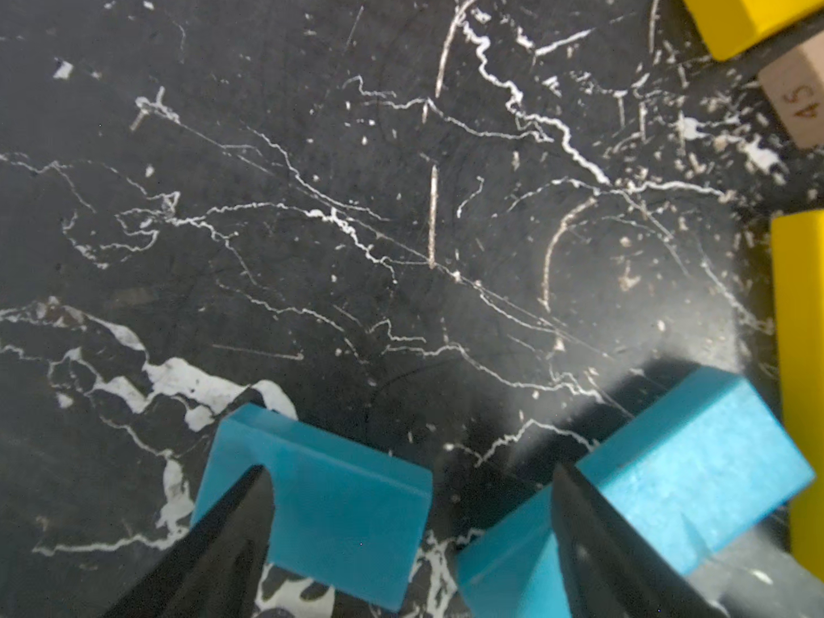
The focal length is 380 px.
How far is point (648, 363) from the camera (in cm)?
11.1
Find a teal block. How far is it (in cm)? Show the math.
Location: (352, 496)
Edge pixels: (207, 464), (418, 543)
Apparent size = sqrt((418 - 207)**2 + (543 - 464)**2) = 225 px
Actual size ~ 5.9 cm
Distance from the camera = focal length * actual size / apparent size = 380 * 5.9 / 225 = 10.0 cm
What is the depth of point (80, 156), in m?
0.12
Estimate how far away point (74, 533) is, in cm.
11.6
